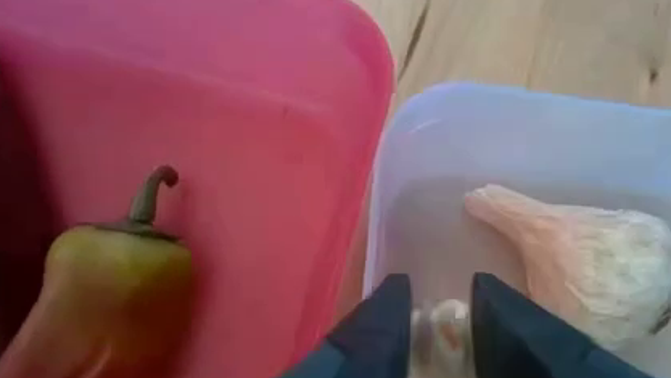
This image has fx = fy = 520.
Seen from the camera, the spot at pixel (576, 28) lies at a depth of 18.7 cm.
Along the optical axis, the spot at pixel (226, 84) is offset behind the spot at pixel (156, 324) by 3.0 cm.
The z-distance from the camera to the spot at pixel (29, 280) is 15.2 cm.
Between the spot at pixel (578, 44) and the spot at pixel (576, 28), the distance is 0.6 cm.
